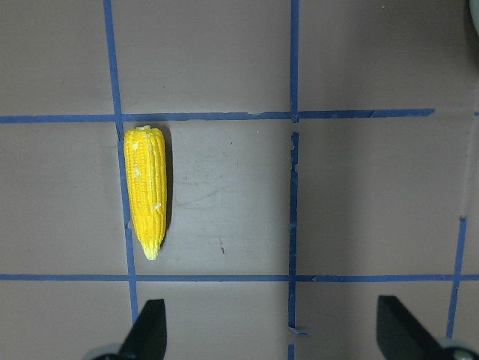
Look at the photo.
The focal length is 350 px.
**Question:** How far left or right should I steer the arm to line up with the corn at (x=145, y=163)?
**Answer:** 13.6cm left

**Question:** How far does the camera sit from the corn?
**Answer:** ~43.9cm

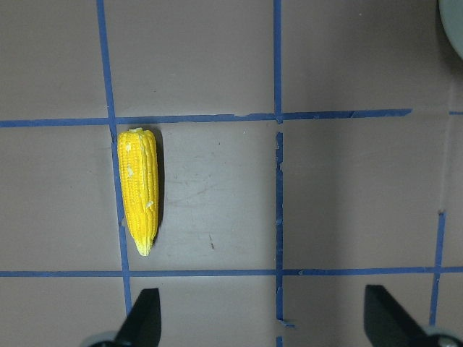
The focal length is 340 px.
**Question:** How far left or right should I steer the arm to line up with the corn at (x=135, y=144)?
**Answer:** 14.4cm left

**Question:** How far does the camera sit from the corn?
**Answer:** ~44.3cm

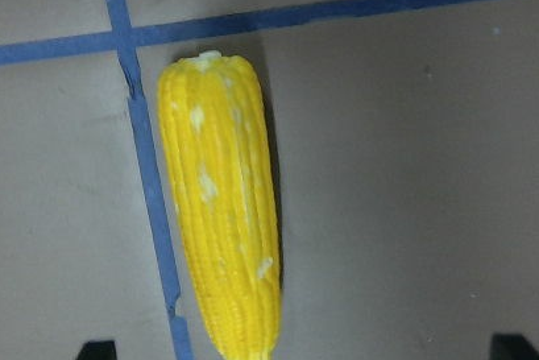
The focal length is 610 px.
**Question:** How far left or right should I steer the arm to line up with the corn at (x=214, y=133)?
**Answer:** 3.0cm left

**Question:** How far does the camera sit from the corn?
**Answer:** ~27.8cm

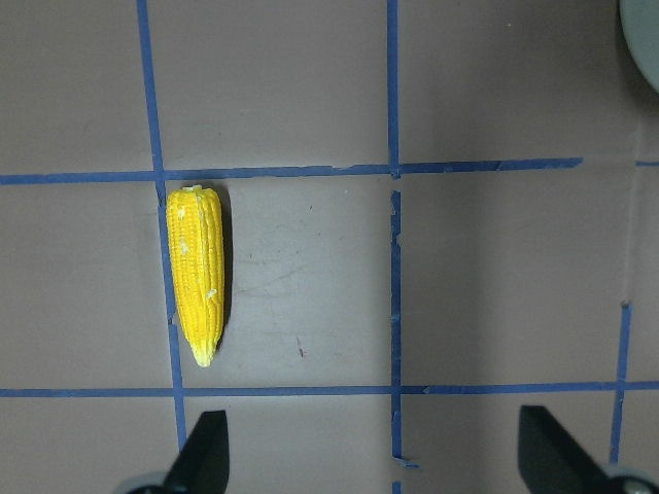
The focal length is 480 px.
**Question:** How far left or right should I steer the arm to line up with the corn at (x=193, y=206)?
**Answer:** 14.5cm left

**Question:** How far does the camera sit from the corn?
**Answer:** ~44.6cm

